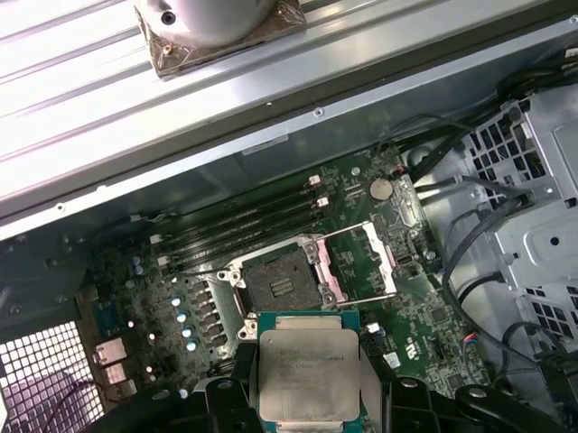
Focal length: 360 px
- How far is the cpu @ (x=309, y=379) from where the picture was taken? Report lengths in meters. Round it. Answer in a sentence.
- It's about 0.15 meters away.
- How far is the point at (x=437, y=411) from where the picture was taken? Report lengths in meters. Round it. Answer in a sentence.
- It's about 0.11 meters away.
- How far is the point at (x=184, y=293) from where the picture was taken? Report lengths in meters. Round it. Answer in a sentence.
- It's about 0.32 meters away.
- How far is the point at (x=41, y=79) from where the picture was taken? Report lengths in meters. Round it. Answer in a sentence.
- It's about 0.35 meters away.
